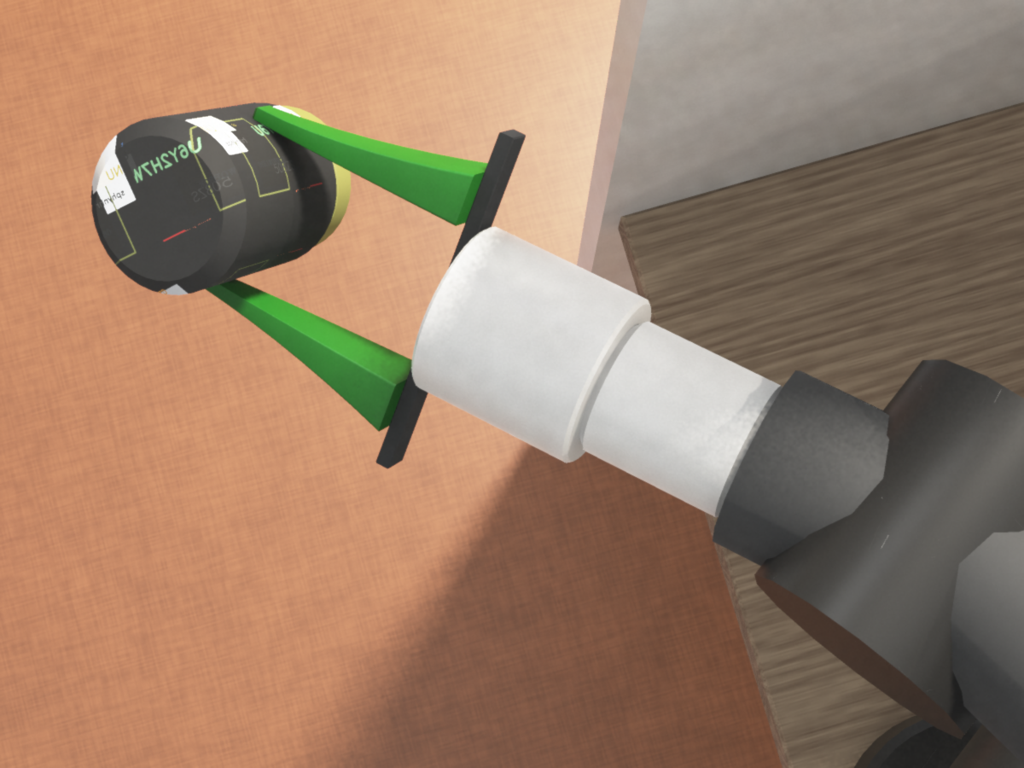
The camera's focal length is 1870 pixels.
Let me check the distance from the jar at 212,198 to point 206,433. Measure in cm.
108.7 centimetres
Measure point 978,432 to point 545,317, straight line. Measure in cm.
14.9 centimetres
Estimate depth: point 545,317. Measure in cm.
64.4 centimetres
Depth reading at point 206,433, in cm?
172.1 centimetres
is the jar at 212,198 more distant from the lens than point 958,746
No
